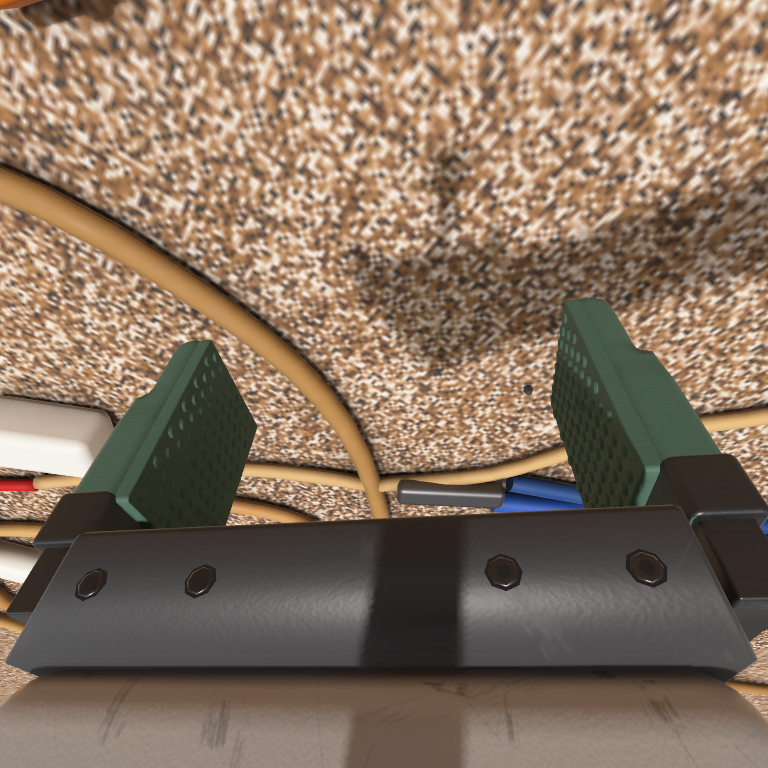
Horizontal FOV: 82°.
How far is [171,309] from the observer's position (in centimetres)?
39.3

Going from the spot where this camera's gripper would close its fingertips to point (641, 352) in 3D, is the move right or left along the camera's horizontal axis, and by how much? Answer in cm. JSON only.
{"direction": "right", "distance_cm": 5.3}

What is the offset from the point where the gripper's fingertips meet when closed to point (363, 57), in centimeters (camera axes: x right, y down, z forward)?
(-1.4, -19.0, 13.1)

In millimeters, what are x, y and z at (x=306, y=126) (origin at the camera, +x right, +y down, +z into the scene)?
(-51, -168, 289)

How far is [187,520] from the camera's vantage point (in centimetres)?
10.6

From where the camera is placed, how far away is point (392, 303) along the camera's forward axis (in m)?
0.380

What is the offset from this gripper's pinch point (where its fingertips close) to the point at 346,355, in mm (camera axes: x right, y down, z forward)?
(-37, -24, 291)

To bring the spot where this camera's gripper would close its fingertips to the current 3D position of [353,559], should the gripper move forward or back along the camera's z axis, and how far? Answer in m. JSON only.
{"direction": "back", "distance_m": 0.068}

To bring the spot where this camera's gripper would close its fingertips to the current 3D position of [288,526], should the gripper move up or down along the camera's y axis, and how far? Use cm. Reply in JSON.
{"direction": "down", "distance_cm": 2.6}

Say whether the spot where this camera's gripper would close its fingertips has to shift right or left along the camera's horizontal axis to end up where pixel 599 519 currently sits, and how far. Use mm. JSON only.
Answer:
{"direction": "right", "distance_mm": 29}

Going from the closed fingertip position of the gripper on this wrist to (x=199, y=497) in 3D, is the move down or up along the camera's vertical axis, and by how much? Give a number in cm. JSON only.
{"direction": "down", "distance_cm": 3.2}

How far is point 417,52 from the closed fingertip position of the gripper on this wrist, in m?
0.231

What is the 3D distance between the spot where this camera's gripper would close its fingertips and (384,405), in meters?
0.337

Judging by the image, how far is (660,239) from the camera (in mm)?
333

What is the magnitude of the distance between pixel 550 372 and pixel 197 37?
37.1 centimetres

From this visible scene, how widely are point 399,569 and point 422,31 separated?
0.978ft

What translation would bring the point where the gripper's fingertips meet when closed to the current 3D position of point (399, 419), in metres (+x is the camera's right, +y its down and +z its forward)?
(0.015, 0.042, 0.351)

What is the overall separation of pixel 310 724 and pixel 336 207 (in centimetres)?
32.3

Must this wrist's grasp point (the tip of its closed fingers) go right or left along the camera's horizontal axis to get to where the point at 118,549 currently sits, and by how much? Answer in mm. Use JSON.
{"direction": "left", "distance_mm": 44}

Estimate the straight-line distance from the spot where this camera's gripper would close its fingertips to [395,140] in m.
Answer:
0.226
